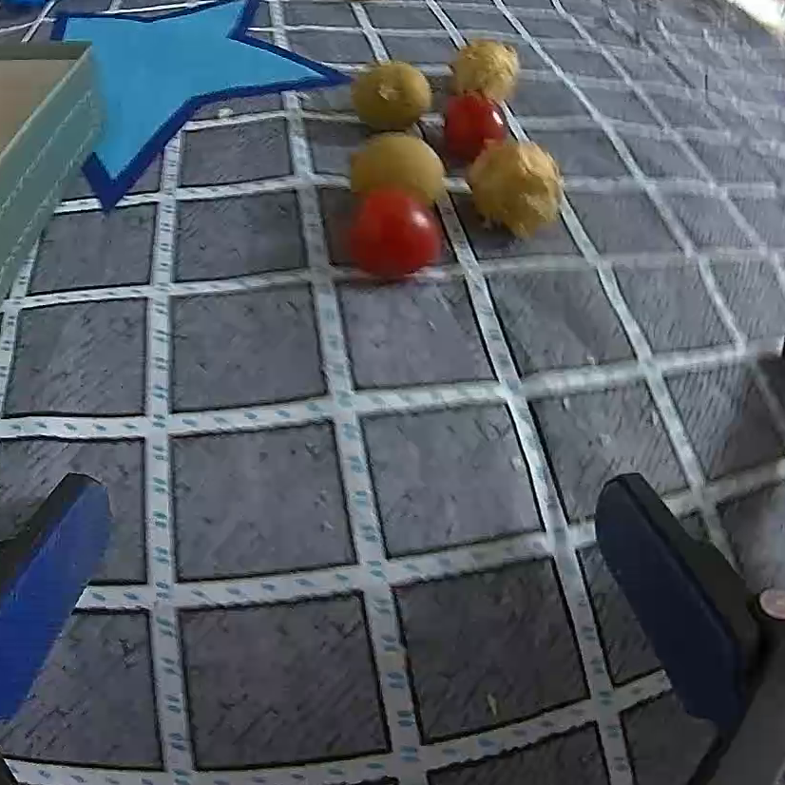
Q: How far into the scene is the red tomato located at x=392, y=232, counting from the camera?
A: 14.5 centimetres
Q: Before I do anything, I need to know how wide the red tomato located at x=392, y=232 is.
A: 2.4 centimetres
